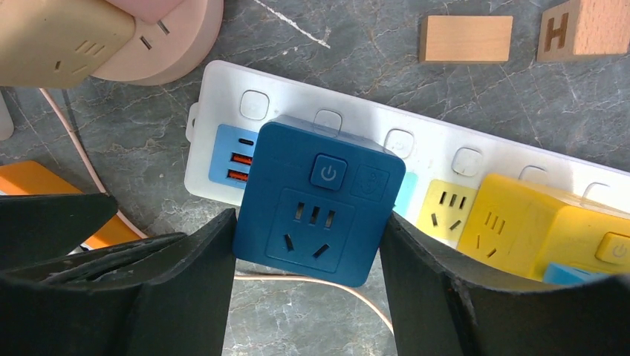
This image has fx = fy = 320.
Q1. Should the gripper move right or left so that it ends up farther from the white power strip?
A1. left

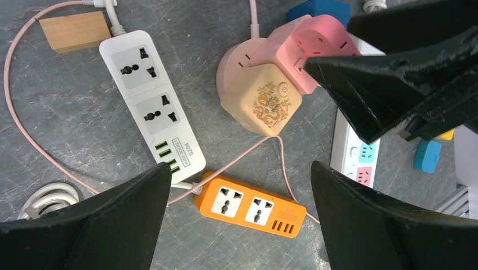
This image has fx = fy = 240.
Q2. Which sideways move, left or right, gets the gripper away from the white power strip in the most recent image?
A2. right

